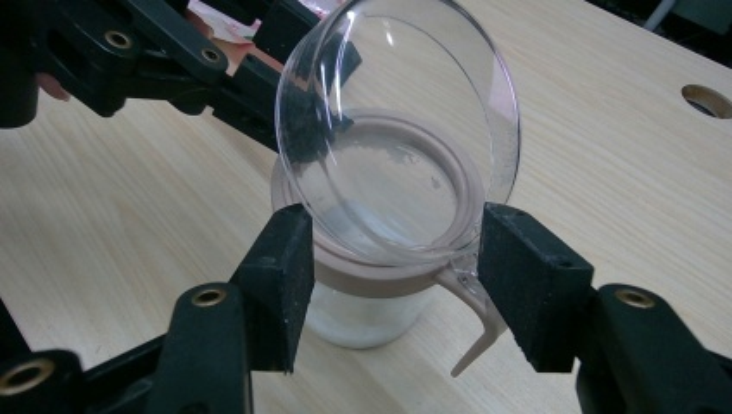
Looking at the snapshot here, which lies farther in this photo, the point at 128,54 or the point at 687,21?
the point at 687,21

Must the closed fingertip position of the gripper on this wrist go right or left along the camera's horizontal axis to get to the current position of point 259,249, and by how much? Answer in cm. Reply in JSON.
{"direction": "left", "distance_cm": 3.0}

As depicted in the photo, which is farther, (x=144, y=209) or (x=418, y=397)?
(x=144, y=209)

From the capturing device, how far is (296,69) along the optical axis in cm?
12.5

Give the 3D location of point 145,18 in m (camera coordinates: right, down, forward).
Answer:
(-0.067, -0.058, 0.114)

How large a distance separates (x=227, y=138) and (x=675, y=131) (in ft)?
1.218

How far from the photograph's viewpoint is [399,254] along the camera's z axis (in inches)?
4.82

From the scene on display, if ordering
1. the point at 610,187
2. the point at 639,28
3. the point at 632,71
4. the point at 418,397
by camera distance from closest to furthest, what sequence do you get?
1. the point at 418,397
2. the point at 610,187
3. the point at 632,71
4. the point at 639,28

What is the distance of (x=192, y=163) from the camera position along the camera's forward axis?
0.247 meters

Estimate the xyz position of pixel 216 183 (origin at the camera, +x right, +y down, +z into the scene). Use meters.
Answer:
(-0.095, -0.016, 0.240)

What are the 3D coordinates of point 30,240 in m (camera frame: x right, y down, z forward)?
(-0.185, 0.018, 0.206)

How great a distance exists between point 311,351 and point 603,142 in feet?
0.916

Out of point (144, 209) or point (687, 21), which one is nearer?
point (144, 209)

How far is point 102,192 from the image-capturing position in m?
0.228

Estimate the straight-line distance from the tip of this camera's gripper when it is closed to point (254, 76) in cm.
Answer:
7.7

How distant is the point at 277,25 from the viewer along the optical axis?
0.511ft

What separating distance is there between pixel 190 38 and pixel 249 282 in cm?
9.3

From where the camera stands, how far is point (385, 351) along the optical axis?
193mm

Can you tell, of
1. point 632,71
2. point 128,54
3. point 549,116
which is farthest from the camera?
point 632,71

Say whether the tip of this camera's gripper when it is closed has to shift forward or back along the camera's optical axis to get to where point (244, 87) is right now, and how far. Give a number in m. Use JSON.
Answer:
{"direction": "forward", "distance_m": 0.024}

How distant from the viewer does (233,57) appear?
12.12 inches

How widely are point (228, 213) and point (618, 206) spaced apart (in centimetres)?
26.8

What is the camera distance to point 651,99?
345 mm

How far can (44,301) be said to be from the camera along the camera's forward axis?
189 millimetres

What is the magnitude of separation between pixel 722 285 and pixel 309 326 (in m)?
0.261

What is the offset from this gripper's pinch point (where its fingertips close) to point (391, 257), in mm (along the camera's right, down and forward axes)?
(0, 8, 11)

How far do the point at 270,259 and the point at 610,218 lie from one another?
0.268 m
